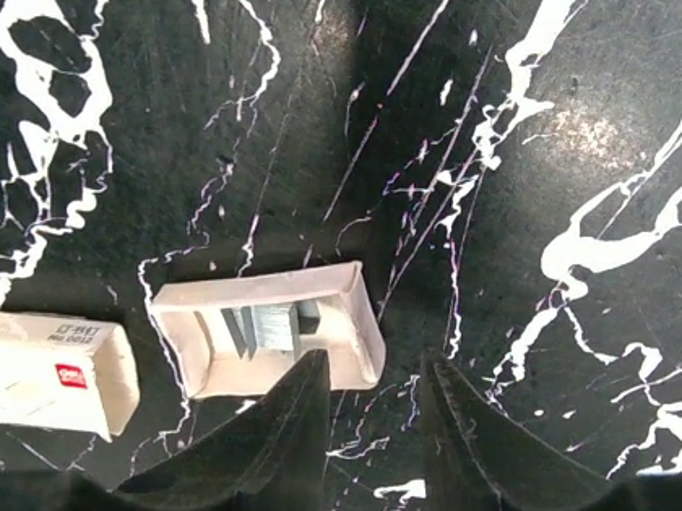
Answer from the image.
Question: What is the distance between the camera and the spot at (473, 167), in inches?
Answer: 5.5 in

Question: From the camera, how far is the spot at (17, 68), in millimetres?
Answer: 147 mm

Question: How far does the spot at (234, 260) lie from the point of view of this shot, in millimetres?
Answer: 166 mm

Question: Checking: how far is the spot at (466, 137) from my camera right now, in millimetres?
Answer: 137 mm

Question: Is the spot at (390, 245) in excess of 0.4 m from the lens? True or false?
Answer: False

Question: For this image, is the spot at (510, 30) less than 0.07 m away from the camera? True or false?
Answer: False

